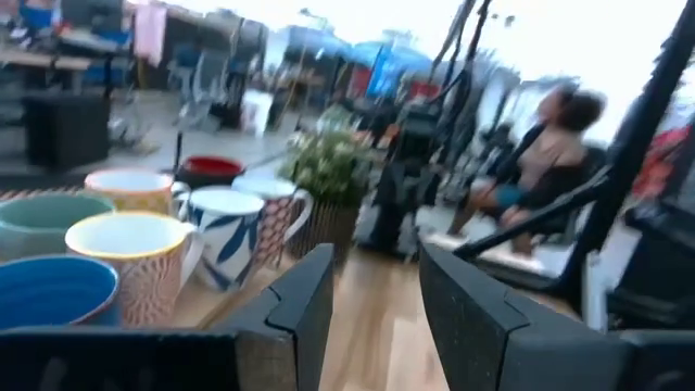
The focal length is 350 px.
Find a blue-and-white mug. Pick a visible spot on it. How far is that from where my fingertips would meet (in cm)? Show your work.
Where the fingertips would meet: pixel (383, 260), depth ≈ 11.0 cm
Blue-and-white mug: pixel (218, 207), depth ≈ 38.0 cm
Forward = object depth − fingertip depth = 38.0 − 11.0 = 27.0 cm
Right of the fingertips ≈ -15.2 cm
Down from the fingertips ≈ -0.9 cm
Straight-line distance = √(forward² + right² + down²) = √(27.0² + (-15.2)² + (-0.9)²) = 31.0 cm
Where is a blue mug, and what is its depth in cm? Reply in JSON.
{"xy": [59, 288], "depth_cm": 24.9}
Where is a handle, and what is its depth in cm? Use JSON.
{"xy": [302, 196], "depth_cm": 51.6}
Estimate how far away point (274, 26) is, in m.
4.73
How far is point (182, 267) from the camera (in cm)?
32.2
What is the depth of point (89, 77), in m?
3.73
